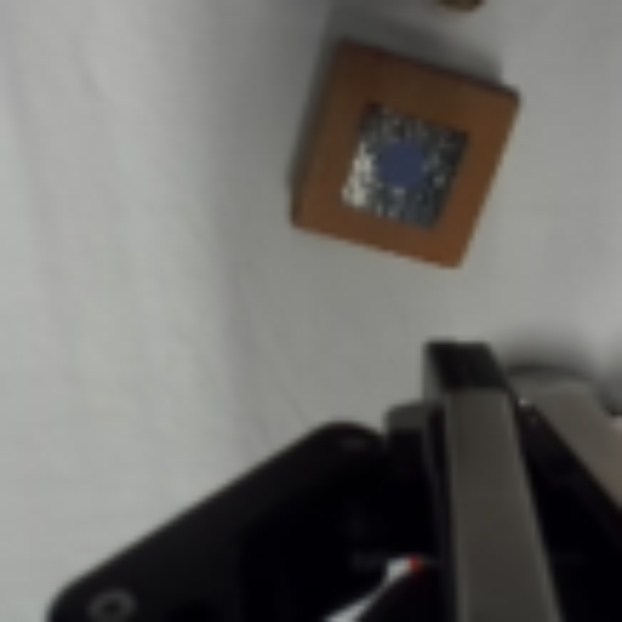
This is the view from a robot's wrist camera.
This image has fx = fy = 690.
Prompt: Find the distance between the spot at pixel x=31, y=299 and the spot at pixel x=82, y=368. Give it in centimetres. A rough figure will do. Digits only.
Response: 5

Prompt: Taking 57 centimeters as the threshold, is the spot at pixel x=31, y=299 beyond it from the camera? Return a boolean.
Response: false

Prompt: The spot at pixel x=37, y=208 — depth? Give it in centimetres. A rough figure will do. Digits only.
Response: 37

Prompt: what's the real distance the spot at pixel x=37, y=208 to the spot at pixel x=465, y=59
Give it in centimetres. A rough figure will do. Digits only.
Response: 24

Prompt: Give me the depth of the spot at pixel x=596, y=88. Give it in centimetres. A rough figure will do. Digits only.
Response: 35

